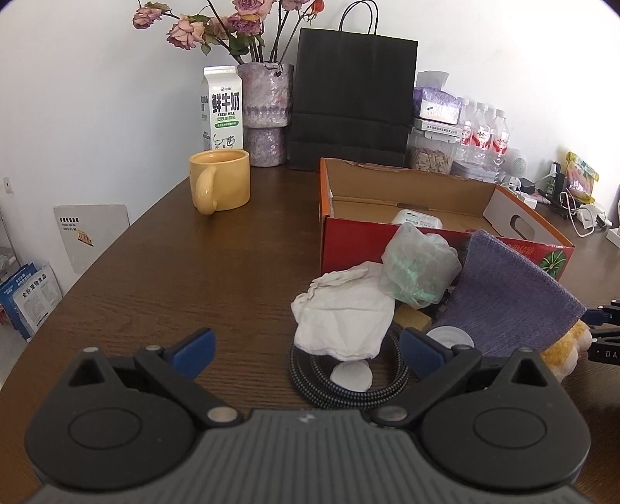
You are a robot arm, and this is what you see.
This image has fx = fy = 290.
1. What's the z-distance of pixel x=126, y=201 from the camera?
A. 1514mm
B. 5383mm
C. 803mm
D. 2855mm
C
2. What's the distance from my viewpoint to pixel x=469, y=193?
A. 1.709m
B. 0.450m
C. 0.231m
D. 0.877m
B
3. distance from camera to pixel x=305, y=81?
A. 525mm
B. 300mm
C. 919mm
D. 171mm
A
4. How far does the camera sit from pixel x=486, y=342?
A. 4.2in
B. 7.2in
B
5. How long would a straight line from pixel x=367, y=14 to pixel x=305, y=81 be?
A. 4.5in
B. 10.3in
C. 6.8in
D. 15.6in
B
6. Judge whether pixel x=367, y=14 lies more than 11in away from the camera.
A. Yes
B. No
A
